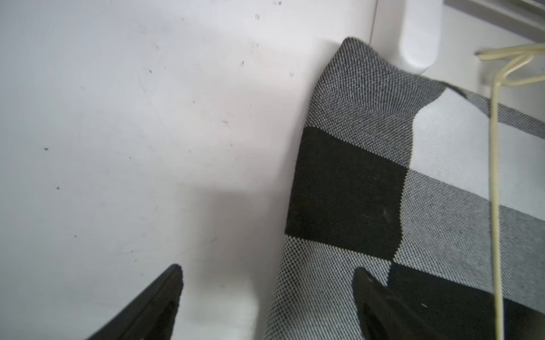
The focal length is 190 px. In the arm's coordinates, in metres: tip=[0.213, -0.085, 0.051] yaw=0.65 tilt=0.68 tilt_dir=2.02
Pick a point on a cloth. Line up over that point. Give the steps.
Cloth: at (389, 211)
Going straight down, the gripper lands at: (259, 253)
Gap right in the picture ~ 0.096 m
Gap up in the picture ~ 0.027 m
Picture right, in the arm's axes = (cos(yaw), sin(yaw)) = (cos(0.65), sin(0.65)) = (0.796, 0.605)
Picture up, in the arm's axes = (-sin(yaw), cos(yaw)) = (-0.605, 0.796)
Move = gap right * picture right + gap up * picture up = 0.096 * (0.796, 0.605) + 0.027 * (-0.605, 0.796) = (0.060, 0.080) m
New position = tip + move = (0.213, -0.085) + (0.060, 0.080) = (0.273, -0.005) m
Distance to move = sqrt(0.060**2 + 0.080**2) = 0.100 m
Lined up already (within 0.02 m)? 0.100 >= 0.02, so no
